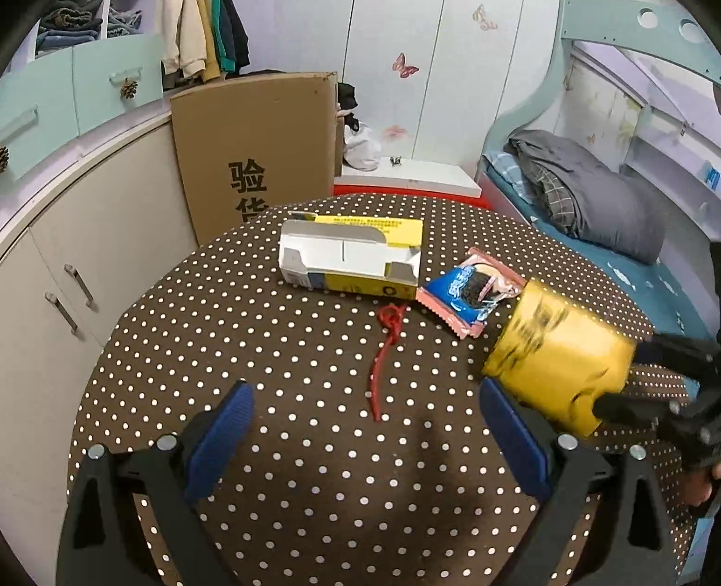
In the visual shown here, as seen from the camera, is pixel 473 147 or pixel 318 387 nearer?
pixel 318 387

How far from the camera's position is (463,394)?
0.157 metres

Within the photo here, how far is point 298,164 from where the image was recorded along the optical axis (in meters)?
0.709

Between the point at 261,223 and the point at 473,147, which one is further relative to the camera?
the point at 473,147

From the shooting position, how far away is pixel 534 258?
0.881ft

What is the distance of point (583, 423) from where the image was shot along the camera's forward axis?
11.9 centimetres

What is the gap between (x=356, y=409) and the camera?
0.483ft

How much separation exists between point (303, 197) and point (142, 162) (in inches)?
18.61

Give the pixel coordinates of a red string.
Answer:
(393,330)

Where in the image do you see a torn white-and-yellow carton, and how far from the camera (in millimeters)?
[349, 258], 177 millimeters

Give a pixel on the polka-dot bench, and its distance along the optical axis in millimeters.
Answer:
(269, 344), 172 millimeters

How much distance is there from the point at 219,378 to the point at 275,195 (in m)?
0.718

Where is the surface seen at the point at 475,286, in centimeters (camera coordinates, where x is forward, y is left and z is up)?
(19.6, -8.3, 0.5)

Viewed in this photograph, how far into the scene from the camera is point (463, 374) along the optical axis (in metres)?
0.167

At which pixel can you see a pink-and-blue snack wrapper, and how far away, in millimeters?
(473, 294), 193 millimeters

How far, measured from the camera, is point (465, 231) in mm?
288

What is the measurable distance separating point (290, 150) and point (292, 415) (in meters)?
0.708

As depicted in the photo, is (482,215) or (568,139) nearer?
(482,215)

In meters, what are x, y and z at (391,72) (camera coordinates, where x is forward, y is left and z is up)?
(1.055, -0.139, 1.046)

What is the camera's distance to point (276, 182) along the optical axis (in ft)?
2.424

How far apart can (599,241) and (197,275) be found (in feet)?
4.526
